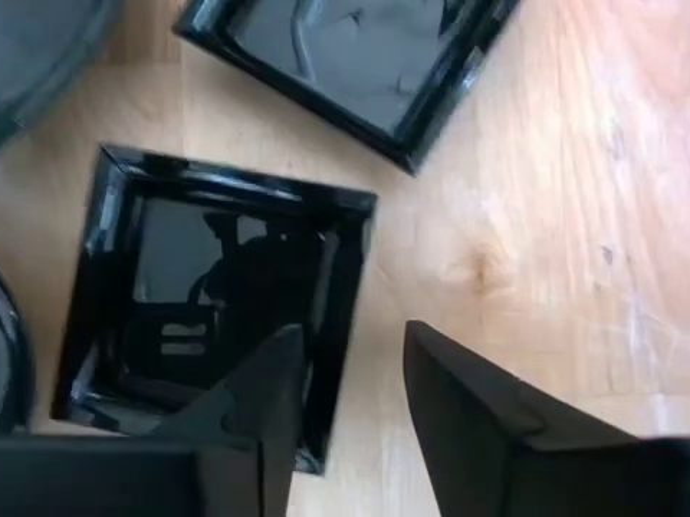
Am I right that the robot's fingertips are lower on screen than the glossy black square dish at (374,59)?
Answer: yes
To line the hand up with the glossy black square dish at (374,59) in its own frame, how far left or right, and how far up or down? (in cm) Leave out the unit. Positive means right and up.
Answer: [0.6, 6.2]
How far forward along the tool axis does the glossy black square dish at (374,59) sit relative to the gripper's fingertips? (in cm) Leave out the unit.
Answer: 2.3
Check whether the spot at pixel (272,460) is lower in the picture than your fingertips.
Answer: yes
